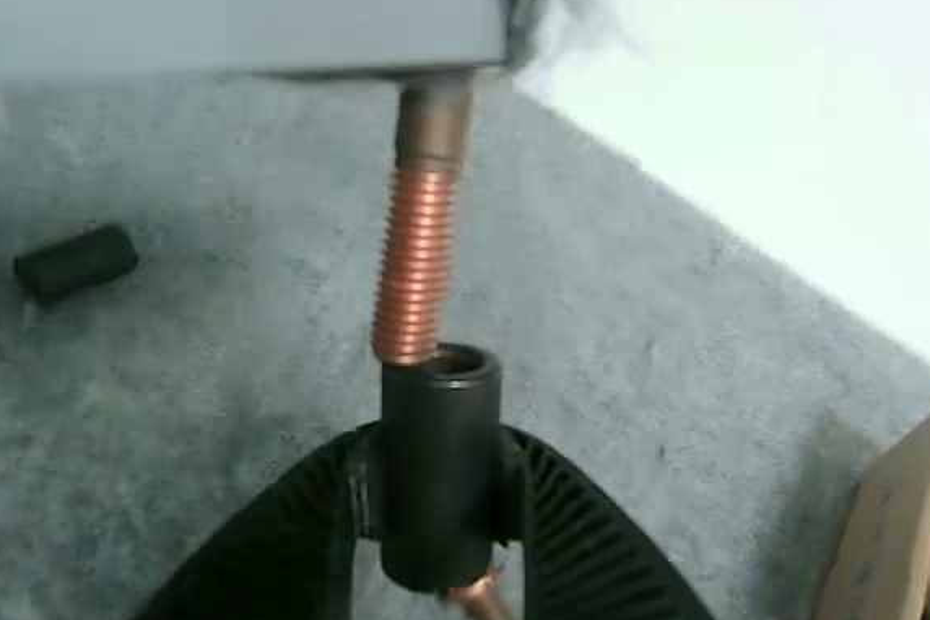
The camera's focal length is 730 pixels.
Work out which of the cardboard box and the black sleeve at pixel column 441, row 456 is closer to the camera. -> black sleeve
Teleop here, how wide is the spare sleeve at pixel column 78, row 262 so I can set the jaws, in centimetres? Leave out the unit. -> 1.8
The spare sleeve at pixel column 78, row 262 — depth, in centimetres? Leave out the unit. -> 23.7
